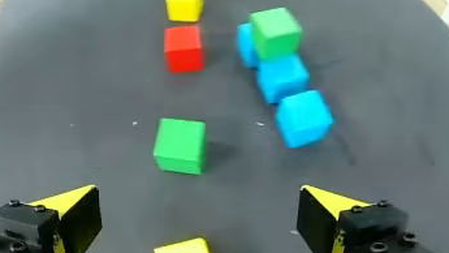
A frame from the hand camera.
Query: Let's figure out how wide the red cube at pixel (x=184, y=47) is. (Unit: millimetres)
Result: 32
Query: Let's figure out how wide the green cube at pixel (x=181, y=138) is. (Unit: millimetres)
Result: 33
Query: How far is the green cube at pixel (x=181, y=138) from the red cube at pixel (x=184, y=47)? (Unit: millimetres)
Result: 86
